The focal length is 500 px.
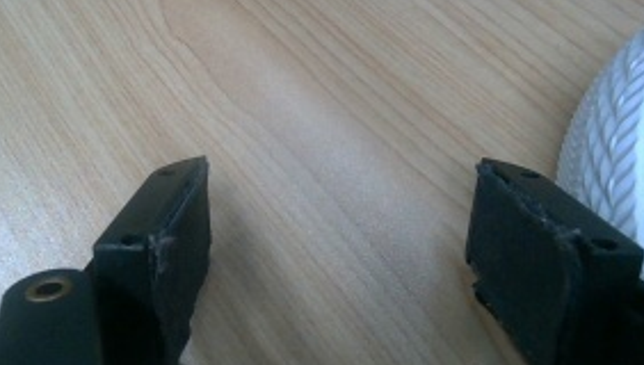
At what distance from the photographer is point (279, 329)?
10.2 cm

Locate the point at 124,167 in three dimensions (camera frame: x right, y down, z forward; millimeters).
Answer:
(-48, -4, 118)

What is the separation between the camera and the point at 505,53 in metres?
0.14

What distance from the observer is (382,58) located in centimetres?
13.8

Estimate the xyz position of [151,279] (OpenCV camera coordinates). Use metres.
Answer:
(-0.022, 0.013, 0.064)

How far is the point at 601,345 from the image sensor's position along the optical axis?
6.7cm

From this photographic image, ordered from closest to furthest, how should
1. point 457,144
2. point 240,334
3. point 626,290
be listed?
point 626,290
point 240,334
point 457,144

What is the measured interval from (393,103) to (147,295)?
0.282 ft

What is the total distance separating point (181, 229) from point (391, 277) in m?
0.05

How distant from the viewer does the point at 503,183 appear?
8.2 centimetres

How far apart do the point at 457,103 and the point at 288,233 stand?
0.06 metres

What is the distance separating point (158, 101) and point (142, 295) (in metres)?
0.07

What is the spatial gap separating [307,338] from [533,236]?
0.163ft

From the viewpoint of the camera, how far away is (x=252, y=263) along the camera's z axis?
0.11 metres

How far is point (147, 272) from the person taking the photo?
0.06 metres

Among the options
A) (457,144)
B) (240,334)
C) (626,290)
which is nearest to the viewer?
(626,290)

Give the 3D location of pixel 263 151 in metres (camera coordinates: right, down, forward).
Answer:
(-0.014, -0.008, 0.122)

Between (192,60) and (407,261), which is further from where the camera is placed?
(192,60)

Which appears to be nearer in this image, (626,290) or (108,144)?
(626,290)

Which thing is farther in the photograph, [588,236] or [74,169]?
[74,169]

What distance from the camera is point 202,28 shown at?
0.461 feet

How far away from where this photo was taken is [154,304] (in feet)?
0.21
